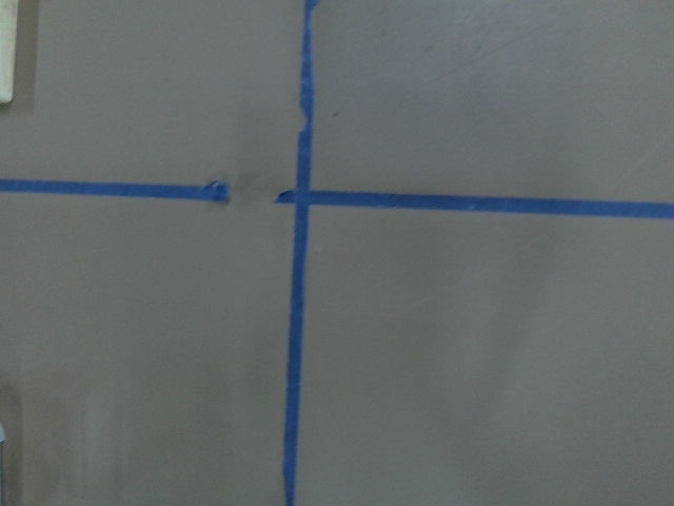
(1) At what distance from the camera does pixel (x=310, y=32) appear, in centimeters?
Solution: Depth: 35.3 centimeters.
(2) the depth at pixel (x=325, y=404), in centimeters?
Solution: I'd estimate 34.9 centimeters.
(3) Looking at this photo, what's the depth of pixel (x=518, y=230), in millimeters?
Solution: It's 331 millimeters away.
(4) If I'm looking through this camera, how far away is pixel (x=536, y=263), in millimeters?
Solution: It's about 329 millimeters away.
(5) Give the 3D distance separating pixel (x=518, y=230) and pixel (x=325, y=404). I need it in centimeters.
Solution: approx 18.2 centimeters
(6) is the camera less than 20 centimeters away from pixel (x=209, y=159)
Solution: No.
